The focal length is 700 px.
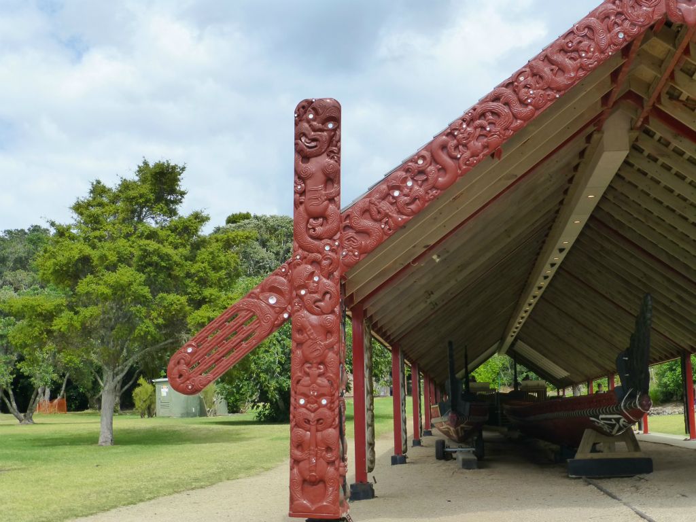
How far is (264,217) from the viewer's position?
4462cm

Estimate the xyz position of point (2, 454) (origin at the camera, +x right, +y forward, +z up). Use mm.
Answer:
(-7819, 15750, -4375)

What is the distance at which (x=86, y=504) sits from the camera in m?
8.65

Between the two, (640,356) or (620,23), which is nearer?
(620,23)

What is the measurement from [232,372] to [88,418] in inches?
760

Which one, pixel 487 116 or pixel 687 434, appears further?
pixel 687 434

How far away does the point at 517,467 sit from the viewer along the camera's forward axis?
11.7m

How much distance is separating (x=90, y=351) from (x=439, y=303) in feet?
36.0

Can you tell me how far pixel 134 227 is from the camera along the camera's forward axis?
19.2 meters

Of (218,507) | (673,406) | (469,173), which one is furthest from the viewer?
(673,406)

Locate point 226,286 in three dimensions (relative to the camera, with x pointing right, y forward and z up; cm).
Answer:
(-338, 1938, -71)

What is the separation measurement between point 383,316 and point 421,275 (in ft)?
5.35

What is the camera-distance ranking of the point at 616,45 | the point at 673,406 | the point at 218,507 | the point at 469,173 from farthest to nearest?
the point at 673,406 → the point at 218,507 → the point at 469,173 → the point at 616,45

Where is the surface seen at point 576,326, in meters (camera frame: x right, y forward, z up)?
(5.75, 17.56, -1.65)

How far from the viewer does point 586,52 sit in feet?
16.5

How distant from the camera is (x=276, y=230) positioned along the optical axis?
1725 inches

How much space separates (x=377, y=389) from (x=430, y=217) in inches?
2324

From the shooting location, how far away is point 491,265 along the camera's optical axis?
10.7 metres

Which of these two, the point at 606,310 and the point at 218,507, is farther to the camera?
the point at 606,310

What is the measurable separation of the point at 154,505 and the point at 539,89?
21.9ft

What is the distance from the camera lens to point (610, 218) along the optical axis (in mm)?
10305

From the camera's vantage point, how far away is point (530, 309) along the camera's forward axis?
17484 mm

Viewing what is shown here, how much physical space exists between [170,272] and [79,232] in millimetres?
2667
